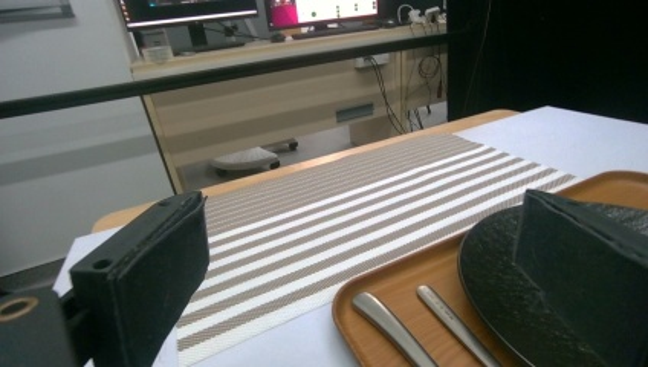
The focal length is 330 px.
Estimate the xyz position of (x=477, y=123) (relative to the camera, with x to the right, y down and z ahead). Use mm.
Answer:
(301, -118, 653)

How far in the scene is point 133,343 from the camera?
61mm

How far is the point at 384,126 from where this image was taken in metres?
1.756

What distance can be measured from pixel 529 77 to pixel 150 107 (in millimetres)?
1578

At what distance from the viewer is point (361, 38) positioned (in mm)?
1479

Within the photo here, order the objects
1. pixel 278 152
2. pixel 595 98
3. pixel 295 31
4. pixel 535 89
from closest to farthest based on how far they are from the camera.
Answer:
pixel 595 98 < pixel 535 89 < pixel 295 31 < pixel 278 152

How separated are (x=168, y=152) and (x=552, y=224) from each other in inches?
57.66

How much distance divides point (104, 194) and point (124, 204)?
0.256ft

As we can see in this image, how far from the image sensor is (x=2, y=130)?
3.568 feet

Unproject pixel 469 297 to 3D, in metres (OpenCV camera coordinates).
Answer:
(0.093, 0.074, 0.212)

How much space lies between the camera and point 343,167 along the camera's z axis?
1.589 ft

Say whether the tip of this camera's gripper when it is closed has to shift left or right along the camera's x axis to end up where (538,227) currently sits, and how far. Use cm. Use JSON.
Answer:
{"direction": "right", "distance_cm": 4.4}

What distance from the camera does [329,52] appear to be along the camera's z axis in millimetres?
1160

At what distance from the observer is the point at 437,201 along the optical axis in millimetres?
373

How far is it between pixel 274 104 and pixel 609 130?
1.203 meters

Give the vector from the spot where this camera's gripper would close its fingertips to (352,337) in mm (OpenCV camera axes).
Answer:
(9, 96, 108)

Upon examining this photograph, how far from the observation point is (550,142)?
1.598 ft

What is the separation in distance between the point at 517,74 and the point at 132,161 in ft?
5.432

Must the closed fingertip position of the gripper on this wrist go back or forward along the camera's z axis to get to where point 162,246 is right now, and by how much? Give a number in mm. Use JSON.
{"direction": "back", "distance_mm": 43}

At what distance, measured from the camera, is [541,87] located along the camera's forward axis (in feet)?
4.552

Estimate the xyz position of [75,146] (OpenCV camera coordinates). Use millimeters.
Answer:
(-902, -133, 1189)

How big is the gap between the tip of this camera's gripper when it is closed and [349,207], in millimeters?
271

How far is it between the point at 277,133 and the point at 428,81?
0.860m

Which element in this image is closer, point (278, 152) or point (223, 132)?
point (223, 132)

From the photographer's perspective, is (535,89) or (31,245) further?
(535,89)

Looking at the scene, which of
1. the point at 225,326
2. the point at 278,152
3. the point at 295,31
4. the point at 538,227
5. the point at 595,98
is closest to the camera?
the point at 538,227
